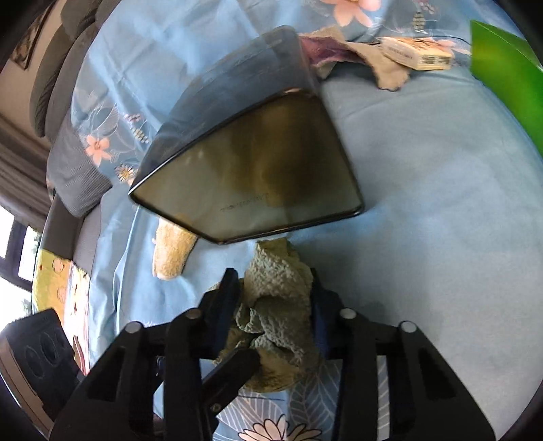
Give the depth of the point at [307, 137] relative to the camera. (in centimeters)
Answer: About 7 centimeters
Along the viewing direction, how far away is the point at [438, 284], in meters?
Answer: About 0.08 meters
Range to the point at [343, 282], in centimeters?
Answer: About 11 centimeters
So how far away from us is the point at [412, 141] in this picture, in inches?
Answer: About 5 inches
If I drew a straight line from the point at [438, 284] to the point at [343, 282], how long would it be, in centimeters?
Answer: About 6 centimeters
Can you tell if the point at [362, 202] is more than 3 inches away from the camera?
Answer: Yep
